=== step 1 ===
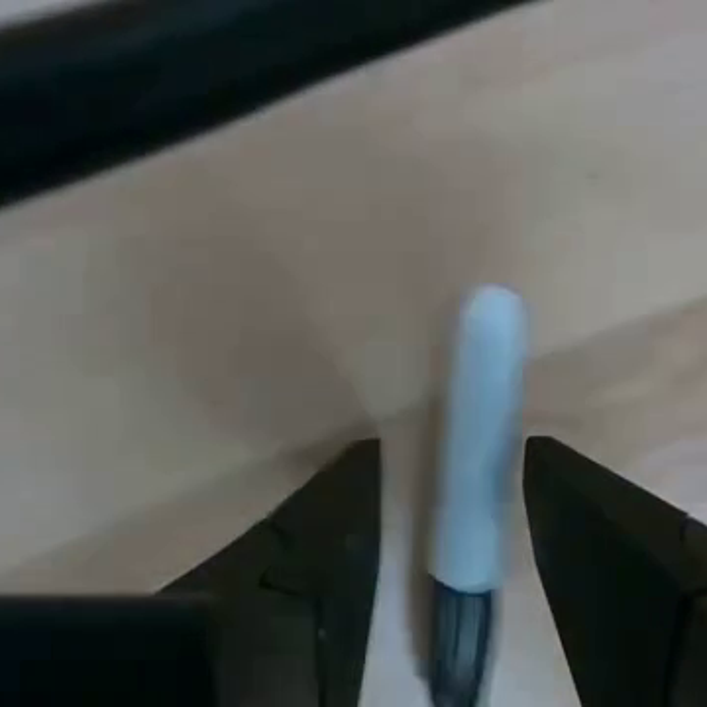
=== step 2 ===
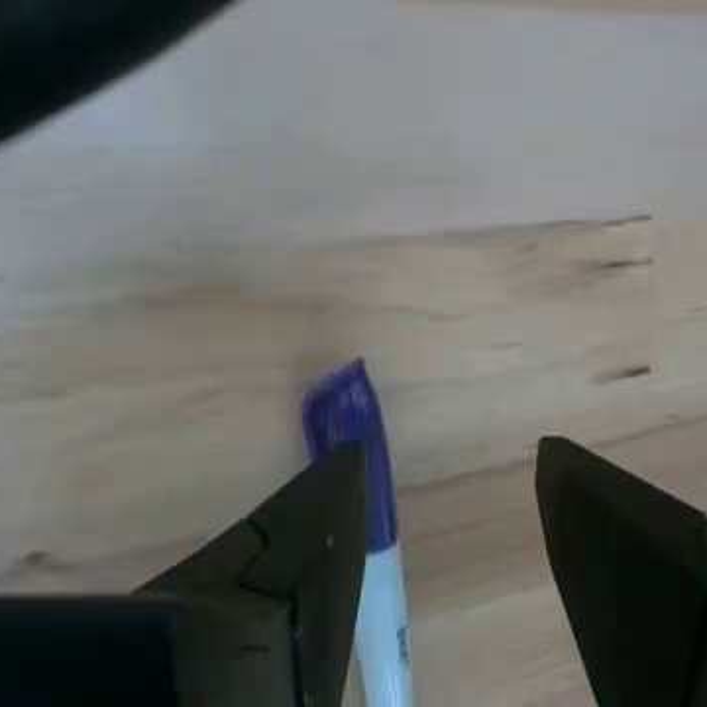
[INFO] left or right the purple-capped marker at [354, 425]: Left.
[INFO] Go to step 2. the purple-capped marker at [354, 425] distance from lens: 12.6 centimeters.
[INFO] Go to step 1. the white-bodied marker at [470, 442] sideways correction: 0.2 centimeters to the right.
